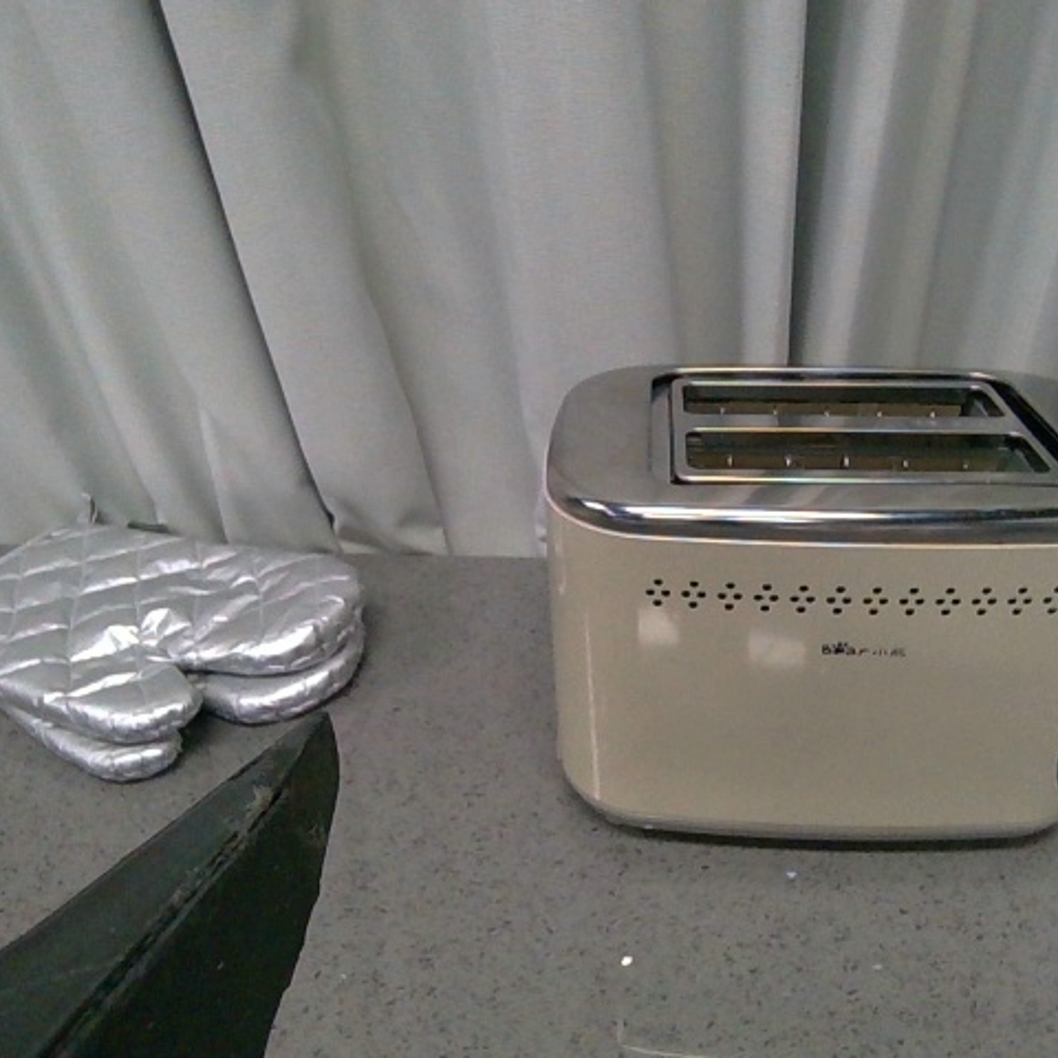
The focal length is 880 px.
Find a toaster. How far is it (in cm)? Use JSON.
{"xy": [845, 594], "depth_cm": 32.1}
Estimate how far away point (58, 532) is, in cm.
58.6
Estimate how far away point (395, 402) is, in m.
0.573
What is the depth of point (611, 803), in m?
0.394
